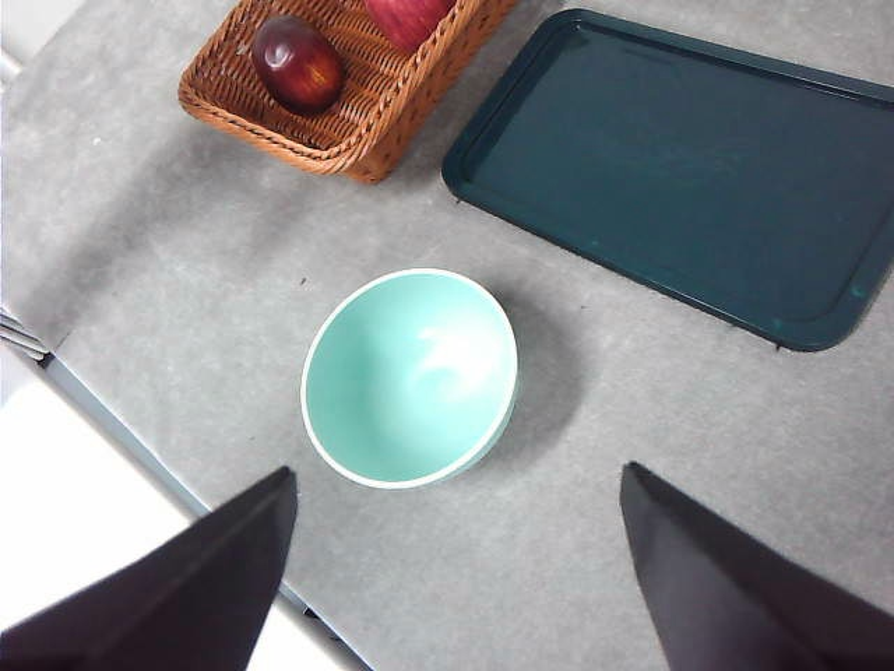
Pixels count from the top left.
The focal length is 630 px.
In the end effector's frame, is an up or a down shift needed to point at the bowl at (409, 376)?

Shift down.

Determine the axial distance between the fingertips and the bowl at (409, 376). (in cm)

The bowl at (409, 376): 24.5 cm.

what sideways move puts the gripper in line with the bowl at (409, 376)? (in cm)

Something like 3.0 cm to the left.

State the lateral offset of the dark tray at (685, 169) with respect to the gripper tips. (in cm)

My estimate is 13.5 cm to the right.

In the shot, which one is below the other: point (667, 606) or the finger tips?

Point (667, 606) appears below the finger tips in the shot.

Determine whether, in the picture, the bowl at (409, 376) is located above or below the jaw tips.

The bowl at (409, 376) appears above the jaw tips in the picture.

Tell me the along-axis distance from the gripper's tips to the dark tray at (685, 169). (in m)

0.282 m or so.

